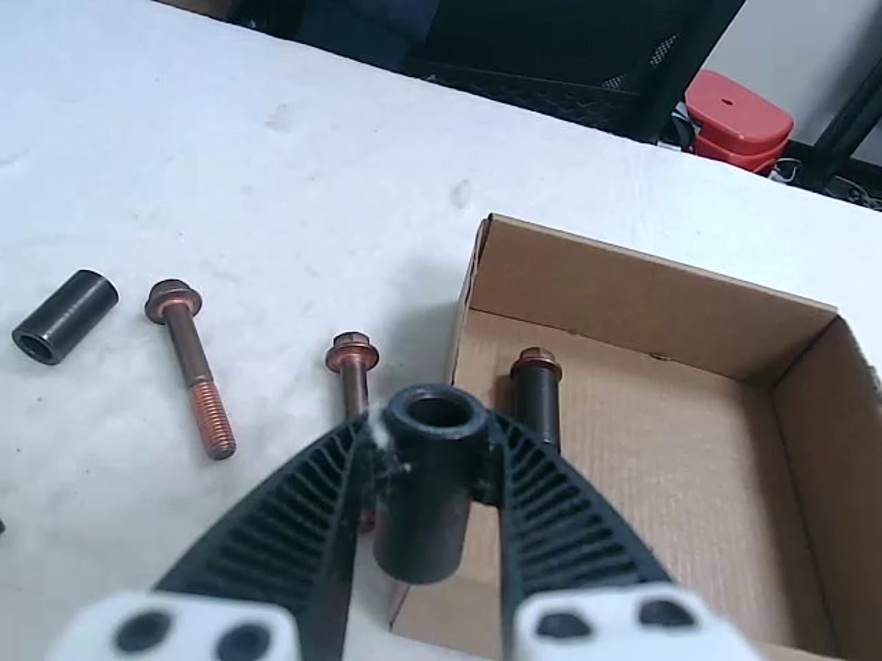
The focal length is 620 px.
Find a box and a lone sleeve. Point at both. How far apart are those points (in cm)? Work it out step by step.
Box: pixel (648, 296), depth: about 32.1 cm
Lone sleeve: pixel (65, 317), depth: about 25.3 cm
Difference in the image plane: about 25.8 cm
Depth difference = 32.1 - 25.3 = 6.8 cm
Straight-line distance = sqrt(difference in the image plane^2 + depth difference^2) = sqrt(25.8^2 + 6.8^2) = 26.7 cm
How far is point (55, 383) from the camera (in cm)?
25.3
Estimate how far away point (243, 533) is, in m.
0.095
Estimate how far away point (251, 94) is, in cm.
43.4
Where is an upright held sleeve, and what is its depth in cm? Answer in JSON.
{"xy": [430, 482], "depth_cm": 12.2}
